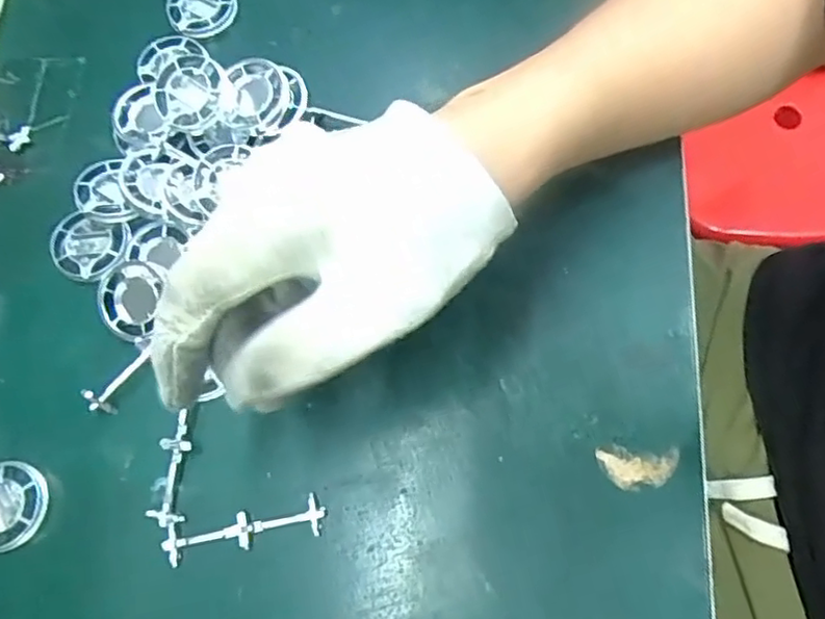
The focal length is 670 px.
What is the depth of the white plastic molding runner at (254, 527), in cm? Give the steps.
Edge pixels: (162, 550), (325, 510)
Physical span ≈ 7.5 cm
Span in the image = √((325 − 162)² + (550 − 510)²) = 168 px
Depth = focal length × physical span ÷ span in the image = 670 × 7.5 ÷ 168 = 29.9 cm
